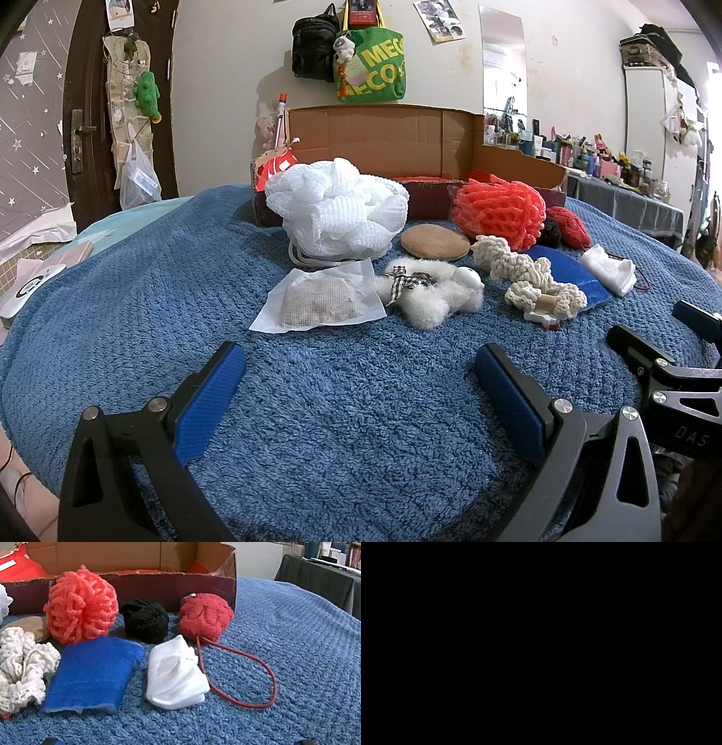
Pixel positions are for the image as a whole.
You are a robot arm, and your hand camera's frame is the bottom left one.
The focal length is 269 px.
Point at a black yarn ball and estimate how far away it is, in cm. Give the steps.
Pixel: (145, 620)
Edges: (123, 618), (168, 624)
Size in the image = √((168 - 123)² + (624 - 618)²) = 45 px
Real size ≈ 3.7 cm
Distance = focal length · real size / size in the image = 269 · 3.7 / 45 = 22.1 cm
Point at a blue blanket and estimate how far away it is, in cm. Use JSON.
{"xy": [308, 668], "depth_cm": 18.0}
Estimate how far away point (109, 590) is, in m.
0.181
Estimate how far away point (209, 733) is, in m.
0.120
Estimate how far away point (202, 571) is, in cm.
40.7
